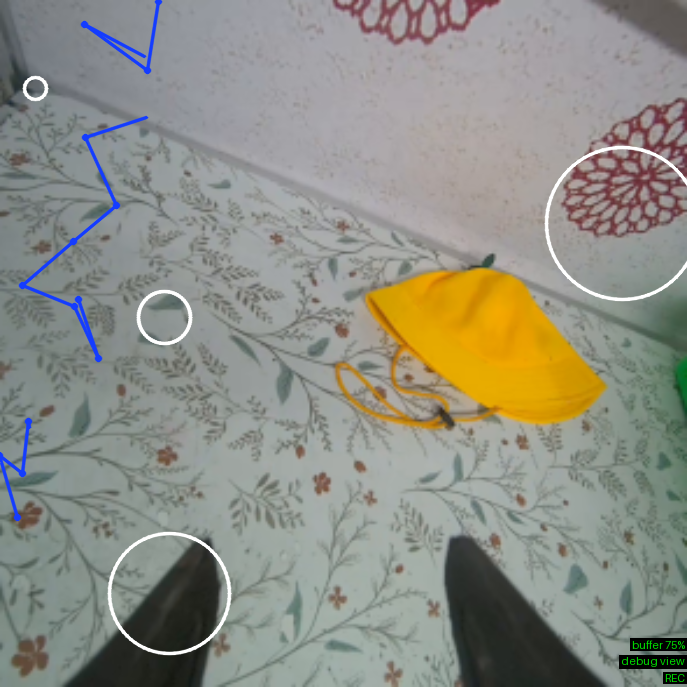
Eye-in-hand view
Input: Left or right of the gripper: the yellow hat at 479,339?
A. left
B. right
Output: B.
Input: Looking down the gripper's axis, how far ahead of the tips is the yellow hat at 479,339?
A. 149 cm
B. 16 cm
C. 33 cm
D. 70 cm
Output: C.
